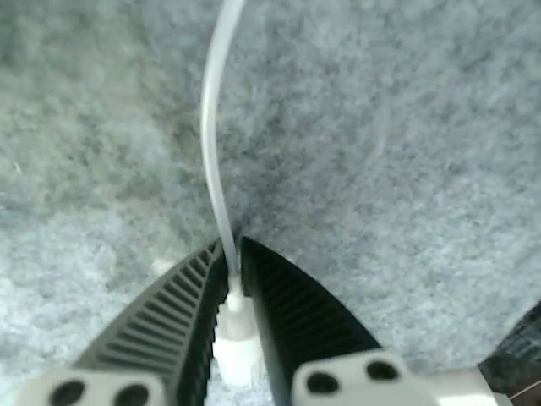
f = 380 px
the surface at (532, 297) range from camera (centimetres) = 14.1
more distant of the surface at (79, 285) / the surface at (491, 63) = surface at (79, 285)
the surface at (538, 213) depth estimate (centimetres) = 11.9
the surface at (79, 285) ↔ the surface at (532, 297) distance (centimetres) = 16.0
